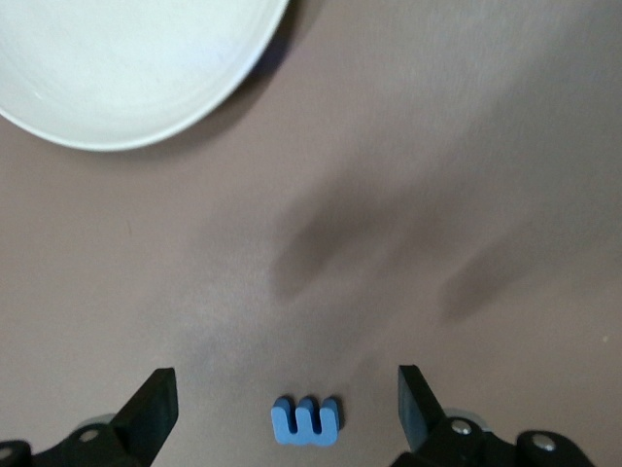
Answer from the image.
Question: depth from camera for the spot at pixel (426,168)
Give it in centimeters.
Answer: It's roughly 17.0 cm from the lens.

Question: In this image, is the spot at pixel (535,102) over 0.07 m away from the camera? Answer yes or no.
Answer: Yes.

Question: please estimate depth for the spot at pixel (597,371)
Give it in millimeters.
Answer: 173 mm, roughly.

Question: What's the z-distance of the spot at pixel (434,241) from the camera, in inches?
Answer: The spot at pixel (434,241) sits about 6.9 in away.

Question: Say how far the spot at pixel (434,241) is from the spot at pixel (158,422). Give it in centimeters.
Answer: It's about 13.5 cm.

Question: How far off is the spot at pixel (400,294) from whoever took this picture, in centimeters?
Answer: Estimated at 18.5 cm.

